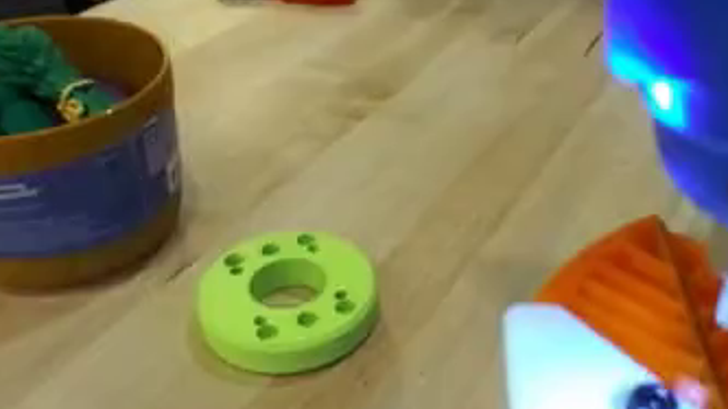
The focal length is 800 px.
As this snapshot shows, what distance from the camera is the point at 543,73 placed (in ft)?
2.06

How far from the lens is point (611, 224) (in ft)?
1.52

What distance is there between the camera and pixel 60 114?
0.45 metres

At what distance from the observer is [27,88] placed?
453mm

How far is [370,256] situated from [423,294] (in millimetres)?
42

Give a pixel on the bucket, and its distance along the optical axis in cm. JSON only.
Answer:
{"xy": [49, 187], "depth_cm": 39.3}

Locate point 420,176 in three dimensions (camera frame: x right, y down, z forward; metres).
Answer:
(0.037, -0.018, 0.513)

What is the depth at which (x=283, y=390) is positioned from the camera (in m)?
0.37

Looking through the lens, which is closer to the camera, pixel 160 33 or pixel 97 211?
pixel 97 211

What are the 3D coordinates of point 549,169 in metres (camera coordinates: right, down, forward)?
(0.123, -0.023, 0.514)

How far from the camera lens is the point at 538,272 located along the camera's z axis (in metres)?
0.43

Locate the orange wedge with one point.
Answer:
[691,326]

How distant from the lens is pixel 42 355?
401 millimetres

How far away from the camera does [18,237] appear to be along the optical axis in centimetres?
41.0

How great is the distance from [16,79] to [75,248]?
0.10 meters

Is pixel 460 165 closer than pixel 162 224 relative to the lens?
No

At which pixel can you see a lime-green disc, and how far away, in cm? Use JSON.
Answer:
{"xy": [291, 298], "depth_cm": 41.8}

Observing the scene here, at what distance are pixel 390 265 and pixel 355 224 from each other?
1.71 inches

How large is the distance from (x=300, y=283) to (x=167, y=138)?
4.04 inches

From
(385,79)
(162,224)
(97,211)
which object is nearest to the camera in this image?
(97,211)
